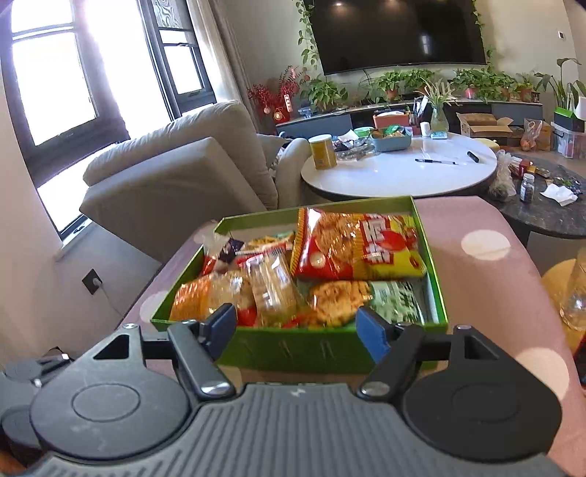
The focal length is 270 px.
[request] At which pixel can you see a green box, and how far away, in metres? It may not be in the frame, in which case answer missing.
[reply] [303, 352], 0.2 m
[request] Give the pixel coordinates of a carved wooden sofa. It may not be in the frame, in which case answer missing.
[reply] missing
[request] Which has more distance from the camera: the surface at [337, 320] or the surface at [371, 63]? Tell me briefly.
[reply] Looks like the surface at [371, 63].
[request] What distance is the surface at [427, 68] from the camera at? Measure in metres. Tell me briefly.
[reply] Somewhere near 1.9 m.
